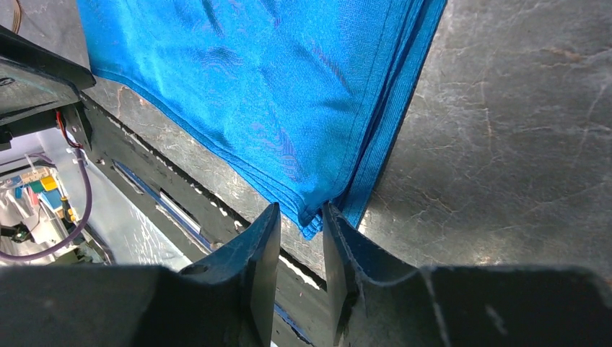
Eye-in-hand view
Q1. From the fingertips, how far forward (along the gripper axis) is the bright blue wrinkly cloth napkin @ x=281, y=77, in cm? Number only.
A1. 4.3

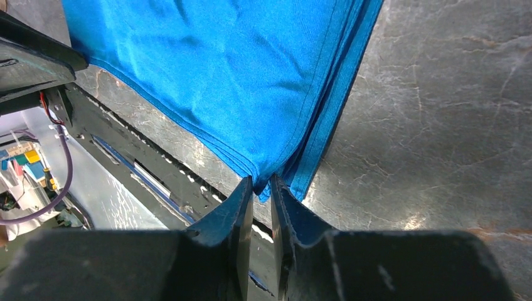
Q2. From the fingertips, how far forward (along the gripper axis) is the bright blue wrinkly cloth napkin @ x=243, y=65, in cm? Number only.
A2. 4.5

